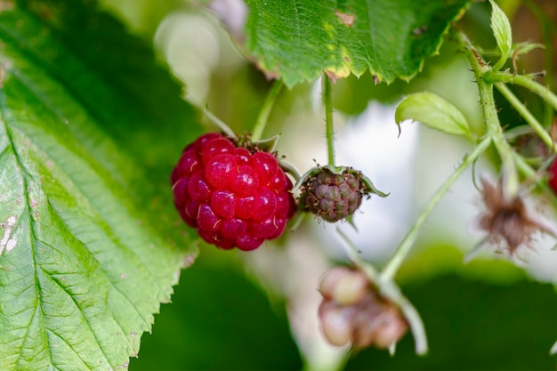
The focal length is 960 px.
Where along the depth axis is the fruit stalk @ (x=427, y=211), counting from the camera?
Approximately 14.0 cm
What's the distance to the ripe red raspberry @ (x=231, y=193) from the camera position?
Approximately 14.8 cm
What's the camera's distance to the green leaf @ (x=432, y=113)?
Approximately 14.5 cm
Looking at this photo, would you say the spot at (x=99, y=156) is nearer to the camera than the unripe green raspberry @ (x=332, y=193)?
No
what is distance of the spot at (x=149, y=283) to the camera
Approximately 15.8 cm
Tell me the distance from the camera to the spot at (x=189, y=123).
Approximately 17.6 cm
